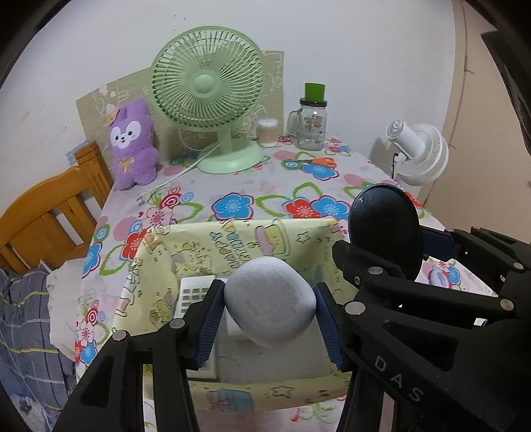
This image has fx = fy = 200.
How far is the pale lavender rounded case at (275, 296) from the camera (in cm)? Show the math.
Real size ≈ 4.3 cm
Edges: (238, 326), (301, 276)
Size in pixels = √((301 - 238)² + (326 - 276)²) = 80 px
Depth = focal length · real size / size in pixels = 200 · 4.3 / 80 = 10.8 cm
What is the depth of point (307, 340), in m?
0.196
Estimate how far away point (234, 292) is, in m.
0.104
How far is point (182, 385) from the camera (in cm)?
4.4
